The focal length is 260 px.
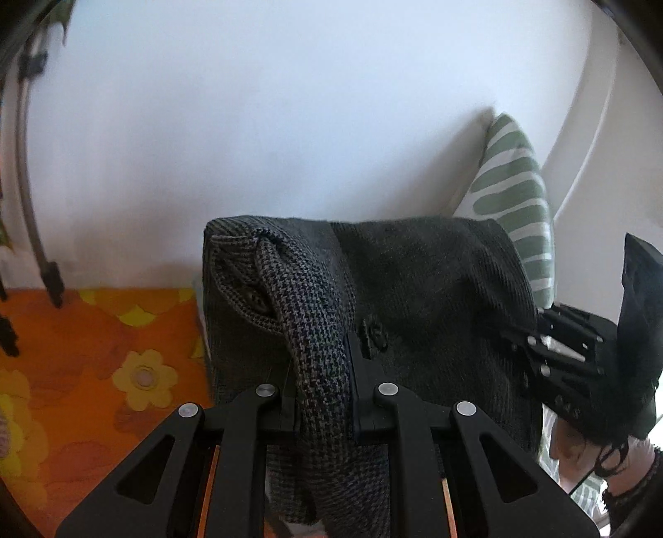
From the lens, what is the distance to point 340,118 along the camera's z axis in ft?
0.757

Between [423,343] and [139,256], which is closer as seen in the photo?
[423,343]

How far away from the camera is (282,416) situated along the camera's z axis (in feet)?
0.229

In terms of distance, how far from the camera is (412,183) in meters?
0.348

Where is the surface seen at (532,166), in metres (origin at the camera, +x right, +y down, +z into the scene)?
(0.330, -0.174, 0.282)

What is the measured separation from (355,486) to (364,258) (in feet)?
0.437

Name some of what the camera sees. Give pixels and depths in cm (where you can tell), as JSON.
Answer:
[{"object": "orange cover", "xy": [83, 351]}, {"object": "wall", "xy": [290, 103], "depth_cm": 19.8}]

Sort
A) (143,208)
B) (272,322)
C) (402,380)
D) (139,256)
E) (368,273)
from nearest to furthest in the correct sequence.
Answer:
(272,322) → (402,380) → (368,273) → (143,208) → (139,256)

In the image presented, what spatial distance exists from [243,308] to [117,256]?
215 millimetres

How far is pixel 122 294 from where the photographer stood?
0.223 meters

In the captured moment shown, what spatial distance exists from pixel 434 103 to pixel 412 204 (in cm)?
16.6

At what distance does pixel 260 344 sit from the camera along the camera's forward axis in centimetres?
11.0

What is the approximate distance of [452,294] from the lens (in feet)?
0.500

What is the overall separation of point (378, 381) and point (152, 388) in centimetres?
20.9

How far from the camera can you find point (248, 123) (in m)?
0.194

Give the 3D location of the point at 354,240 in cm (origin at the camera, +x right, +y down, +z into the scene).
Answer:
(1.9, -2.4, 17.4)

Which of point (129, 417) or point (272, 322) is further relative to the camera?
point (129, 417)

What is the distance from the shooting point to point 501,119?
302mm
